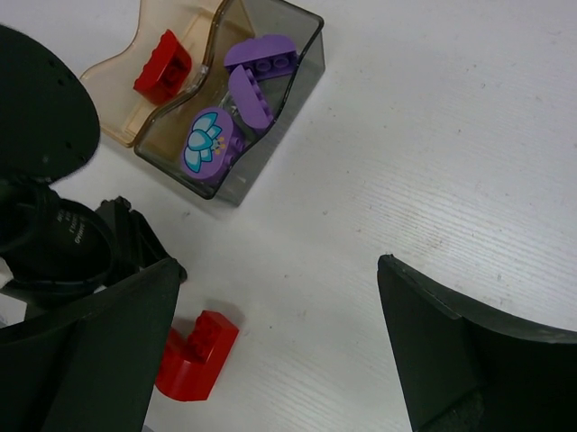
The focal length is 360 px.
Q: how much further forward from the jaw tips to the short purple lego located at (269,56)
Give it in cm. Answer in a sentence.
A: Along where the gripper points, the separation between its tips and the short purple lego located at (269,56) is 21.6 centimetres.
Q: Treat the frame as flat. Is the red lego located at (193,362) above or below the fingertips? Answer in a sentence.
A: In the frame, the red lego located at (193,362) is below the fingertips.
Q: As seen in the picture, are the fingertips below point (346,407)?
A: No.
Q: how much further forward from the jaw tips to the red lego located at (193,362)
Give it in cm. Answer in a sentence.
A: Along where the gripper points, the separation between its tips and the red lego located at (193,362) is 0.9 centimetres.
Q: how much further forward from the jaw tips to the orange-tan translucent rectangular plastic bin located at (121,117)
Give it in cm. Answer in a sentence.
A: Along where the gripper points, the separation between its tips and the orange-tan translucent rectangular plastic bin located at (121,117) is 22.0 centimetres.
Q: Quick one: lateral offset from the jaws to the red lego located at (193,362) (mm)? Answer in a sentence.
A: The arm's lateral step to align the jaws with the red lego located at (193,362) is 69 millimetres to the left.
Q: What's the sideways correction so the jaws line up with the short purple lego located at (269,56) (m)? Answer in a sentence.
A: The lateral move that lines the hand up with the short purple lego located at (269,56) is 0.012 metres to the left.
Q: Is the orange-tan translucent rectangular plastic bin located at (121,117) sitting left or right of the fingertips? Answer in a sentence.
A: The orange-tan translucent rectangular plastic bin located at (121,117) is positioned to the gripper's left.
